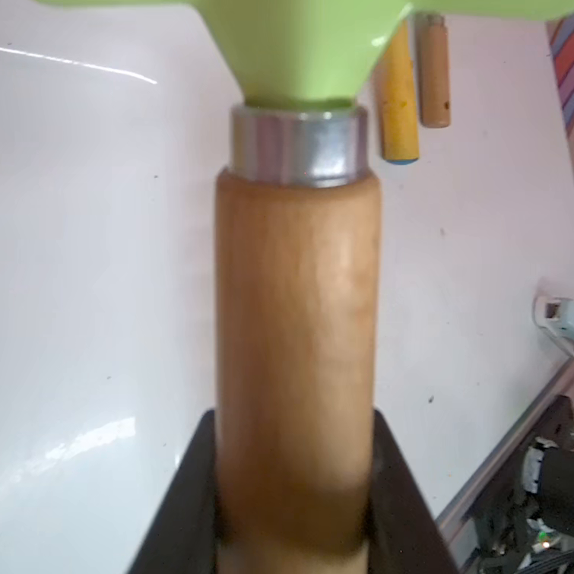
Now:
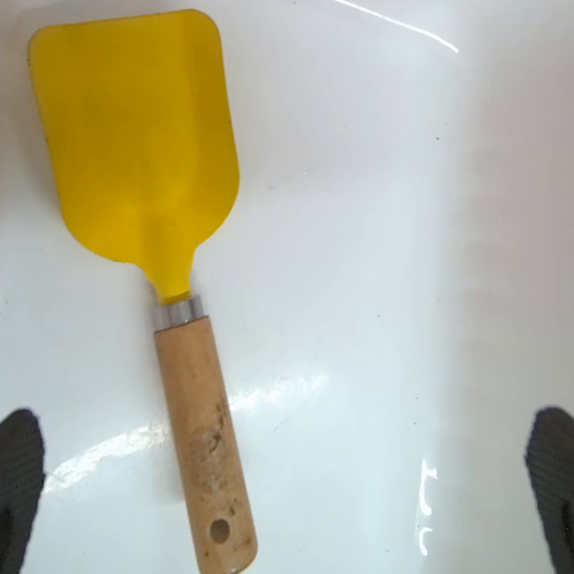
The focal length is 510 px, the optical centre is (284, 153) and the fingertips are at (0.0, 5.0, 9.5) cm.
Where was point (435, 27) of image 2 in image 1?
[124, 63]
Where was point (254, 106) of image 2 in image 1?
out of view
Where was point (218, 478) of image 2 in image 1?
out of view
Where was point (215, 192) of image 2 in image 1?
out of view
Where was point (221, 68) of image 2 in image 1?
out of view
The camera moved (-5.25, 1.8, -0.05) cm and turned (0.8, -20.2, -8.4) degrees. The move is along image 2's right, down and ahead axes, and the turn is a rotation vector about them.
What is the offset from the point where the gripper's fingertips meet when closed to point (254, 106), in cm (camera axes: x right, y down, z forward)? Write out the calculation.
Same point in image 1: out of view, so can't triangulate
Depth by eye ≈ 22.1 cm
Right of the camera = (x − centre x) × depth ÷ focal length = (254 − 284) × 22.1 ÷ 510 = -1.3 cm
Down from the camera = (y − centre y) × depth ÷ focal length = (106 − 153) × 22.1 ÷ 510 = -2.0 cm
From the fingertips = (right, down, depth) − fingertips = (-1.3, -2.0, 22.1) − (0.0, 5.0, 9.5) = (-1.3, -7.0, 12.6) cm
Is that point where the fingertips would close? no
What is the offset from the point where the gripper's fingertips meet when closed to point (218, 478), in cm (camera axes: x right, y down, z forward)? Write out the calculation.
Same point in image 1: out of view, so can't triangulate
Depth by eye ≈ 17.8 cm
Right of the camera ≈ -2.3 cm
Down from the camera ≈ 10.6 cm
From the fingertips = (right, down, depth) − fingertips = (-2.3, 10.6, 17.8) − (0.0, 5.0, 9.5) = (-2.3, 5.6, 8.3) cm
Is that point where the fingertips would close? no
